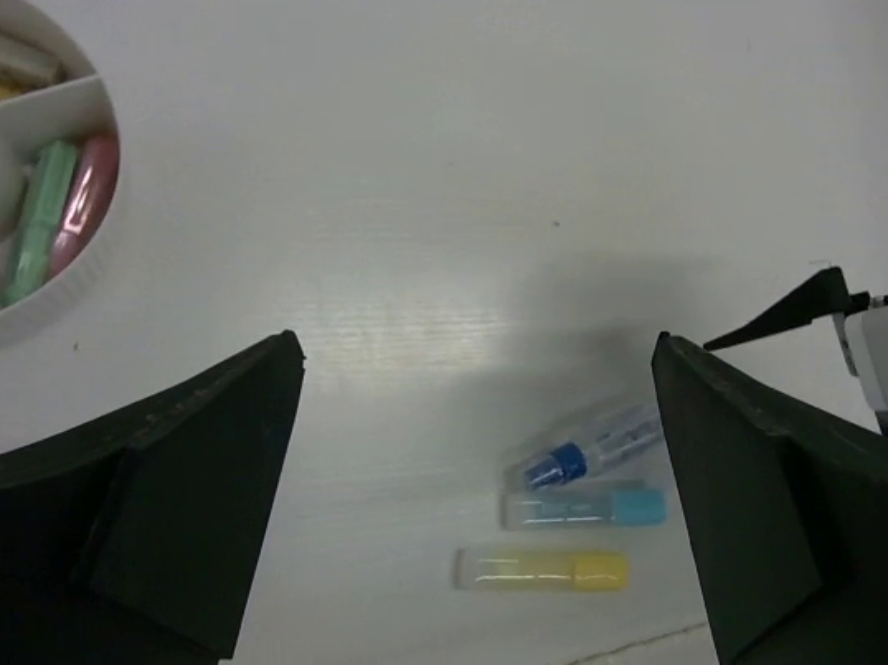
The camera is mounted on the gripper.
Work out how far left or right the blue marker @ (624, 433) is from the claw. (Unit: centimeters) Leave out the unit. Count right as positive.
8.7
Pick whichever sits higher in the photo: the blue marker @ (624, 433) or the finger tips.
the finger tips
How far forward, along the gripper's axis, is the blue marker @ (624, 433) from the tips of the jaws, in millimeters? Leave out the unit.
111
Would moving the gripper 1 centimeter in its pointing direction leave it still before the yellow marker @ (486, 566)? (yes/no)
yes
